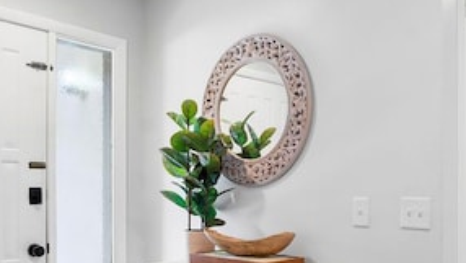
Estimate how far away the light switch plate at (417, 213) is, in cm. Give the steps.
Edge pixels: (415, 196), (415, 230)
Actual span ≈ 13.2 cm
Span in pixels = 230 - 196 = 34 px
Focal length ≈ 510 px
Depth = focal length × actual span / span in pixels = 510 × 13.2 / 34 = 198.0 cm
